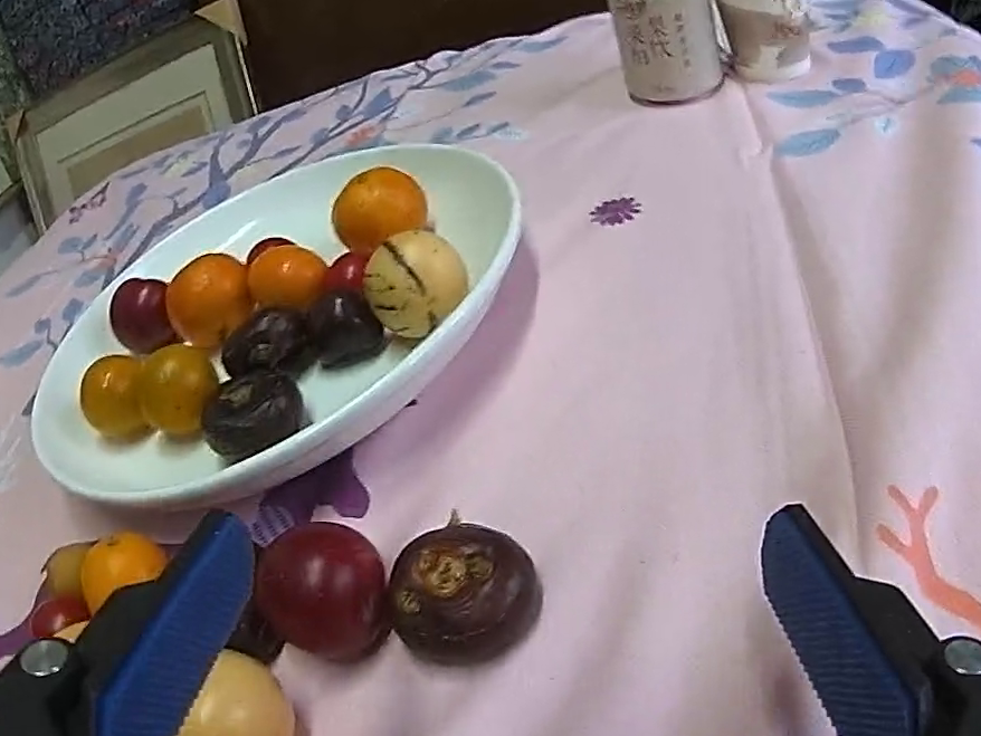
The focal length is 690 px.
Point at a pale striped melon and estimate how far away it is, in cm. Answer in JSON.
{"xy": [413, 269], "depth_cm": 25.2}
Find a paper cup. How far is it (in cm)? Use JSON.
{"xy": [763, 7], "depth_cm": 37.1}
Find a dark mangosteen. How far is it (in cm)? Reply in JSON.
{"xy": [467, 588], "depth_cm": 17.2}
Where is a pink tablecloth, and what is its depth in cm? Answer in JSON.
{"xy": [841, 347], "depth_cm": 21.9}
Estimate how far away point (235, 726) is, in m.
0.142
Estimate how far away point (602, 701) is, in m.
0.154
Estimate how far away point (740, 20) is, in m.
0.385
